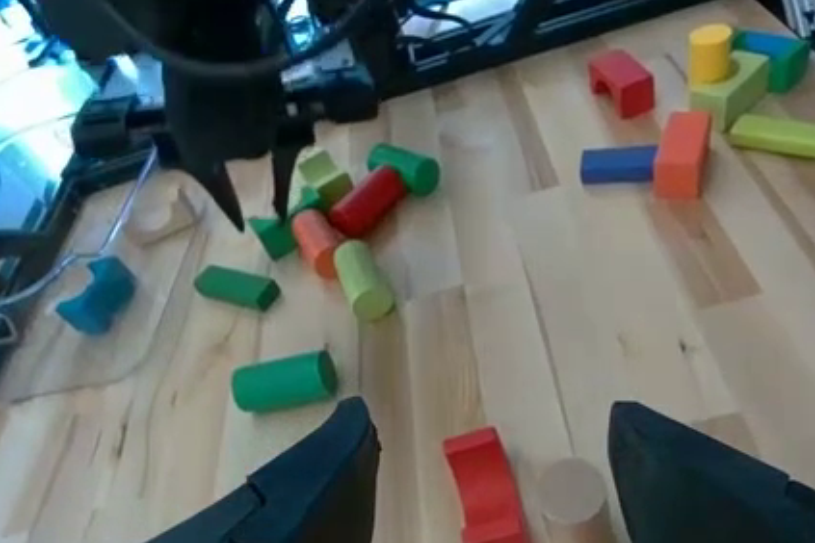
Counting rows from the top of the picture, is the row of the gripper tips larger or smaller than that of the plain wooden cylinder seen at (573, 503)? The row number is smaller for the gripper tips.
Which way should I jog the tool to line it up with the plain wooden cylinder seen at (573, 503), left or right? For the plain wooden cylinder seen at (573, 503), it's right.
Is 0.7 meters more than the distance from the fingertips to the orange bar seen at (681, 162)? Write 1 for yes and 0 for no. 1
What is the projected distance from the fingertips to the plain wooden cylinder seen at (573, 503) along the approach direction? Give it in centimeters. About 12 centimeters.
